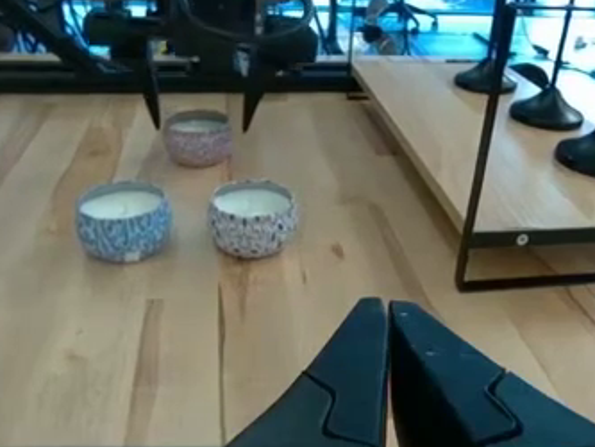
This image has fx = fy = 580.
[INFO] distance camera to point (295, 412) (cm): 6.5
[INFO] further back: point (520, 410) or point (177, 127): point (177, 127)
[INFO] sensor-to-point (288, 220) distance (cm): 40.3
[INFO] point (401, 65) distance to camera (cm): 70.4
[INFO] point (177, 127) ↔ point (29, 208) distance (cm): 15.0
